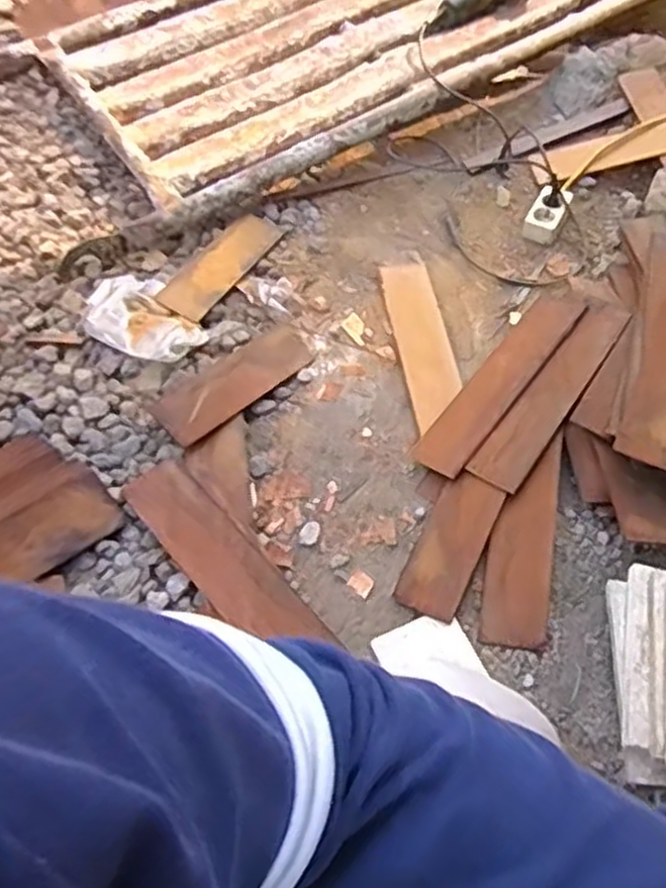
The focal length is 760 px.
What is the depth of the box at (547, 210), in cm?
131.3
